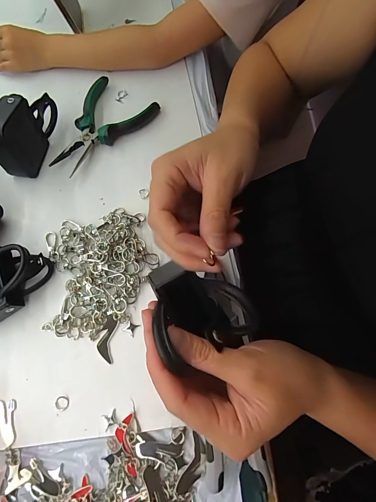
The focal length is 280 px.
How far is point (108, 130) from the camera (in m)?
0.356
